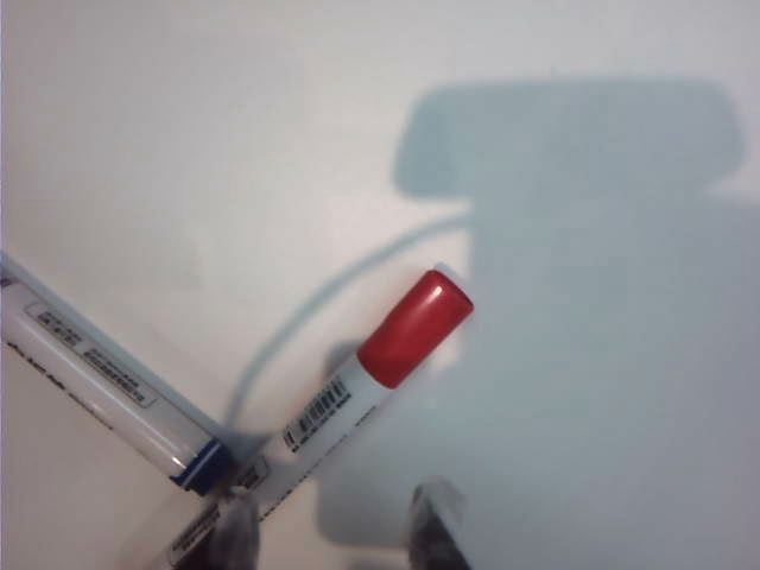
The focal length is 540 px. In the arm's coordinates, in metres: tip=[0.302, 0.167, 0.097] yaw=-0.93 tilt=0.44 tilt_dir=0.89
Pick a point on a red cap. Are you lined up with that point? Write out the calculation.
Red cap: at (434, 305)
Where the gripper would land: (375, 403)
Error right in the image ≈ 0.015 m
Error up in the image ≈ 0.026 m
Image right, in the arm's axes = (cos(yaw), sin(yaw)) = (cos(-0.93), sin(-0.93)) = (0.598, -0.802)
Image up, in the arm's axes = (-sin(yaw), cos(yaw)) = (0.802, 0.598)
Move = error right × image right + error up × image up = 0.015 × (0.598, -0.802) + 0.026 × (0.802, 0.598) = (0.030, 0.004) m
Goal = tip + move = (0.302, 0.167) + (0.030, 0.004) = (0.332, 0.171) m
Length of the move = √(0.030² + 0.004²) = 0.030 m
Lined up (within 0.02 m)? 0.030 ≥ 0.02, so no
